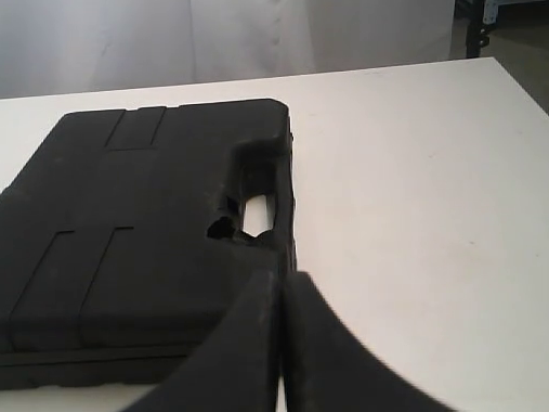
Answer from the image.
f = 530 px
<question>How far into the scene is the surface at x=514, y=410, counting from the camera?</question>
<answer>It's 28.8 cm away.</answer>
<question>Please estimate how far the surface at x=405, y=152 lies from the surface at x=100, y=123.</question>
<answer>I'd say 28.2 cm.</answer>
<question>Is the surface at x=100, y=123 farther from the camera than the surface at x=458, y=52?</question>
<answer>nope</answer>
